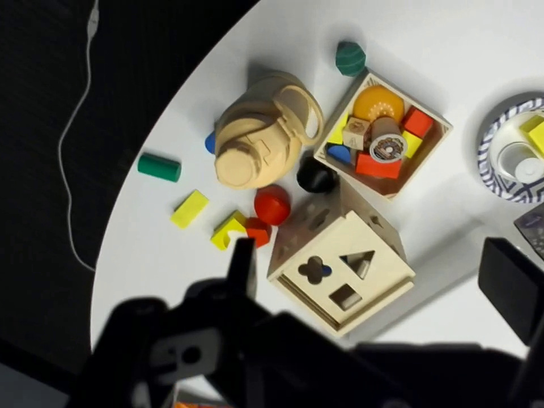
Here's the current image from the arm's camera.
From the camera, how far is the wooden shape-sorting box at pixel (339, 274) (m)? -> 0.571 m
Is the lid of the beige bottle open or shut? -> Shut
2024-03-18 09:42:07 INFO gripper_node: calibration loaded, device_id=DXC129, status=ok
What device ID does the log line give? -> DXC129
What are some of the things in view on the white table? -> A beige bottle, colourful blocks, wooden boxes and a patterned dish
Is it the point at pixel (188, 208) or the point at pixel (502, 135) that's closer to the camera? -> The point at pixel (502, 135)
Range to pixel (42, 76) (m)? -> 1.436 m
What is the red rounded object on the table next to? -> It is next to the wooden box with shaped holes.
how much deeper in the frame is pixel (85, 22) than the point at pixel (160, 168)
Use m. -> 0.695 m
